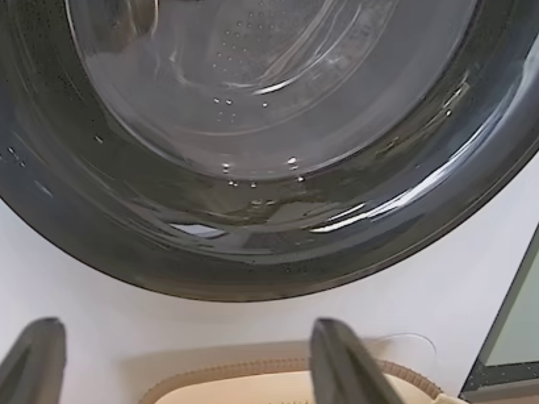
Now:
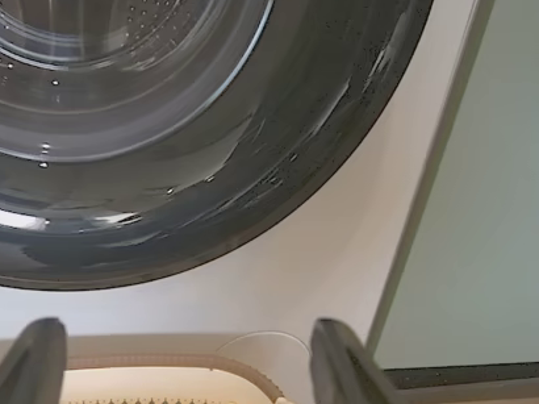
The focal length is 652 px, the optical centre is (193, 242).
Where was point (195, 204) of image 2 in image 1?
[379, 217]
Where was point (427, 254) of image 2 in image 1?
out of view
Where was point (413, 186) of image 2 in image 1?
out of view
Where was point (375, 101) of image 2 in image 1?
out of view
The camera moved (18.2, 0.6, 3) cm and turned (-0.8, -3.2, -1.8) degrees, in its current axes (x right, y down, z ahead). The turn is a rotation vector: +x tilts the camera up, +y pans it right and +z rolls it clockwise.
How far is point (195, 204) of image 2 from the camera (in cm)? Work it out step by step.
Match in image 1: (379, 217)
Lens distortion: small
Without the rotation = (379, 217) rotated by (0.8, 3.2, 1.8) degrees = (420, 214)
Disparity in x = 420 - 195 = 225 px
Pixels from centre = 420 - 193 = 227 px
Depth = (focal length · move right - pixels from centre · move ahead) / disparity = (652 · 18.2 - 227 · 3) / 225 = (11866.4 - 681) / 225 = 11185.4 / 225 = 49.7 cm
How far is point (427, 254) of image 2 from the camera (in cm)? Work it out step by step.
Match in image 1: out of view, so can't triangulate
Depth by eye ≈ 60.8 cm
